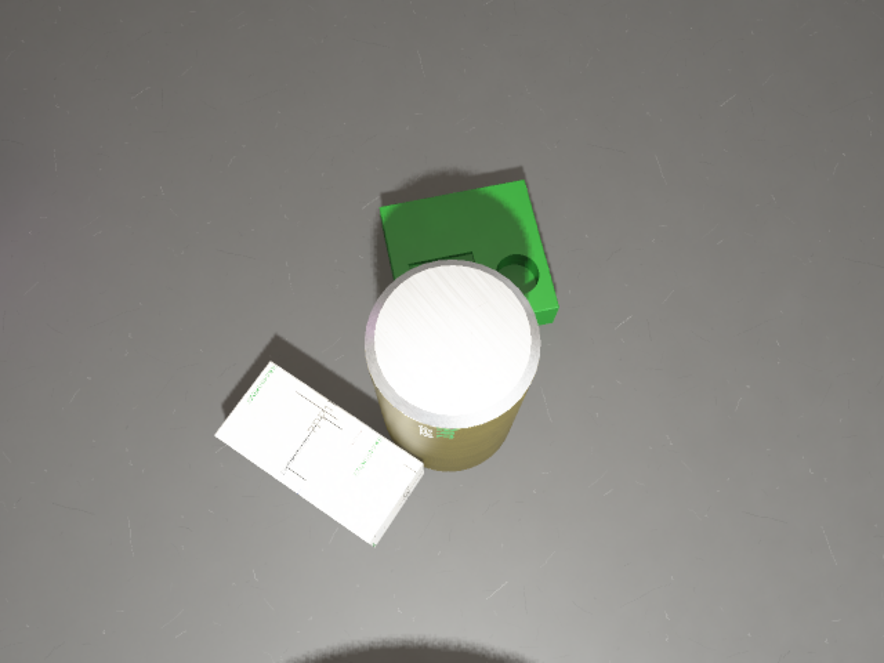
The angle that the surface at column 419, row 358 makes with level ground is 0°.
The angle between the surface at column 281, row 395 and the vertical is 90°.
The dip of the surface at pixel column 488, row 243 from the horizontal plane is 0°.
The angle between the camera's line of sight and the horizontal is 72°.
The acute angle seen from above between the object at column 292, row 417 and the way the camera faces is 57°.
